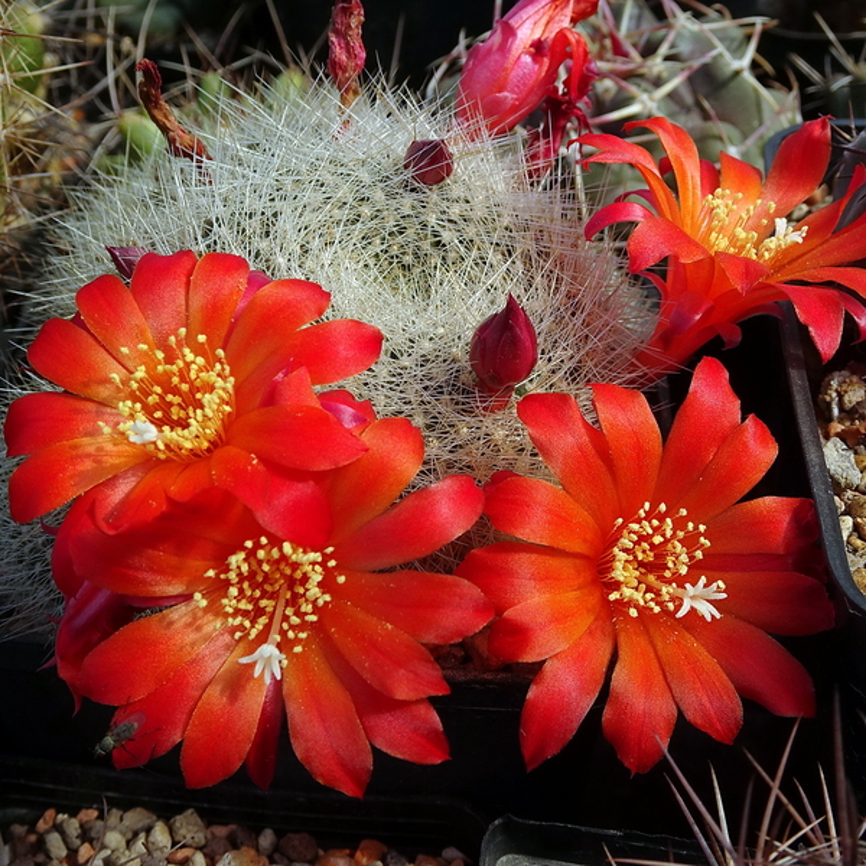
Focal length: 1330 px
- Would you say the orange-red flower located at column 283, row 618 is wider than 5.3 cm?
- no
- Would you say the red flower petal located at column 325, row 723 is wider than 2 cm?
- no
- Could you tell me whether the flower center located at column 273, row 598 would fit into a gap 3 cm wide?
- yes
